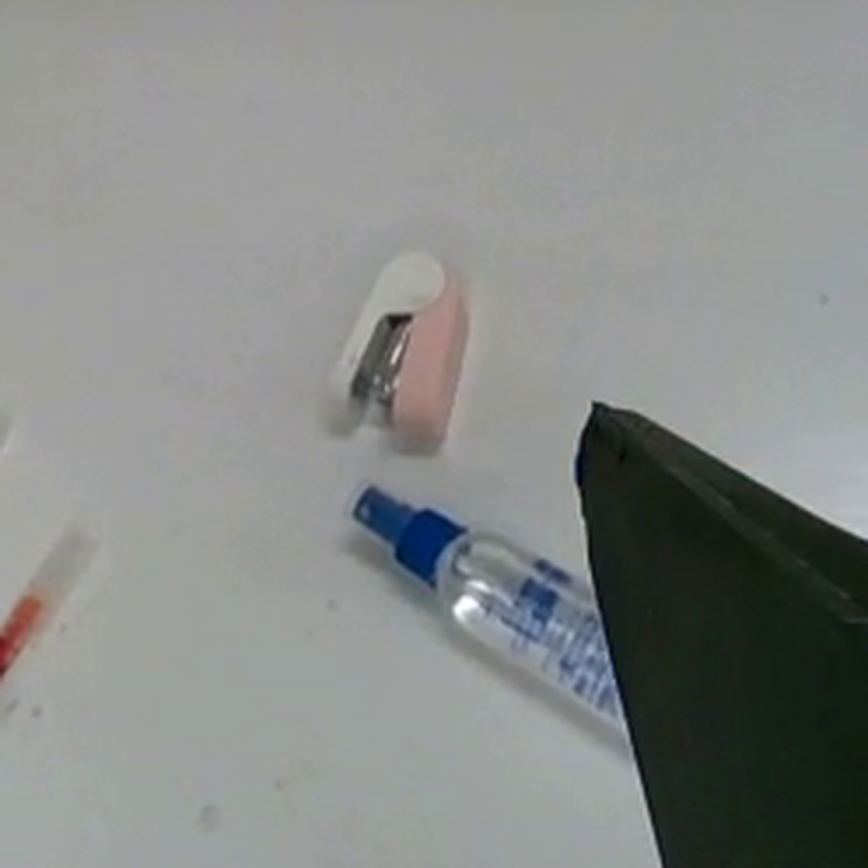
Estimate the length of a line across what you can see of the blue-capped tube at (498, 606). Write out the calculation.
Physical size ≈ 3.3 cm
Edge pixels: (478, 637), (534, 553)
Size in pixels = √((534 − 478)² + (637 − 553)²) = 101 px
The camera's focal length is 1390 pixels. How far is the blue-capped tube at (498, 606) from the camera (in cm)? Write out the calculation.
Depth = focal length × physical size ÷ size in pixels = 1390 × 3.3 ÷ 101 = 45.4 cm
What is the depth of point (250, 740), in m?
0.473
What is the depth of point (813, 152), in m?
0.514
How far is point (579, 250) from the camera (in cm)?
52.6
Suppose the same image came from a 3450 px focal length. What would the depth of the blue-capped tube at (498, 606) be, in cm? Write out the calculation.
Depth = focal length × physical size ÷ size in pixels = 3450 × 3.3 ÷ 101 = 112.7 cm
